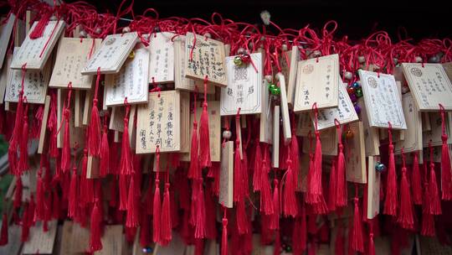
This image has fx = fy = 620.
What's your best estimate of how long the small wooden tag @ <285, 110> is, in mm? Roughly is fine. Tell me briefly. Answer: About 93 millimetres.
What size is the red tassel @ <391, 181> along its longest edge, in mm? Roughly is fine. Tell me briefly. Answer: close to 127 millimetres
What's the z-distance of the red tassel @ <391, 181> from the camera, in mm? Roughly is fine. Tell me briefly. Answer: It's 865 millimetres away.
